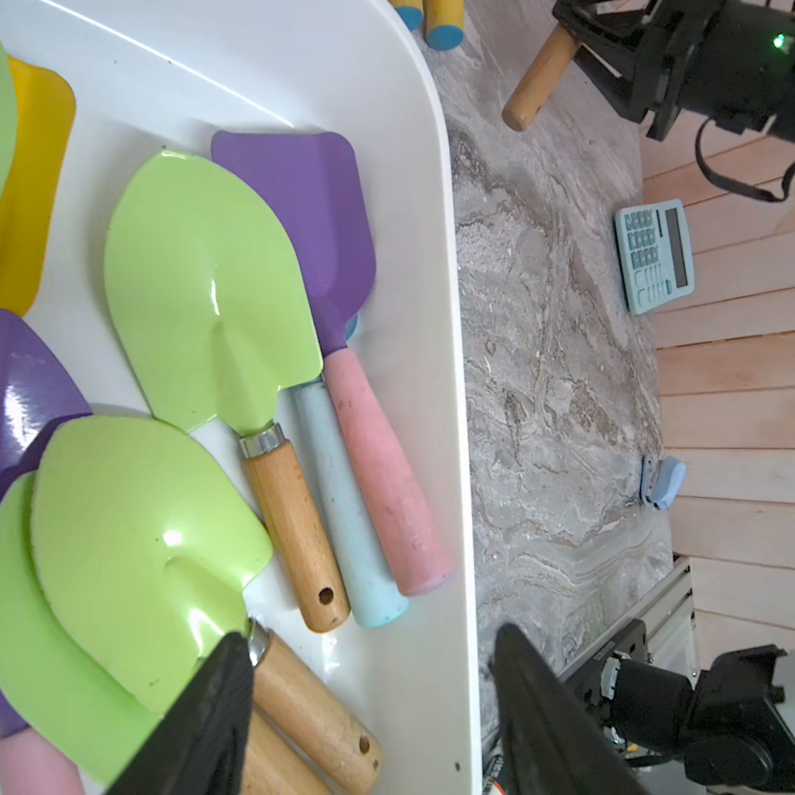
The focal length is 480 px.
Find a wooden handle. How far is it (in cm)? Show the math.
Position in the image: (292, 520)
Edge pixels: (267, 453), (333, 628)
Size in pixels = sqrt((333 - 267)**2 + (628 - 453)**2) = 187 px
True size ~ 7.7 cm
Depth = focal length * true size / size in pixels = 480 * 7.7 / 187 = 19.8 cm
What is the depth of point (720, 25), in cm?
27.3
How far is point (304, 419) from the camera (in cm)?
21.5
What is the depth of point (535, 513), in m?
0.389
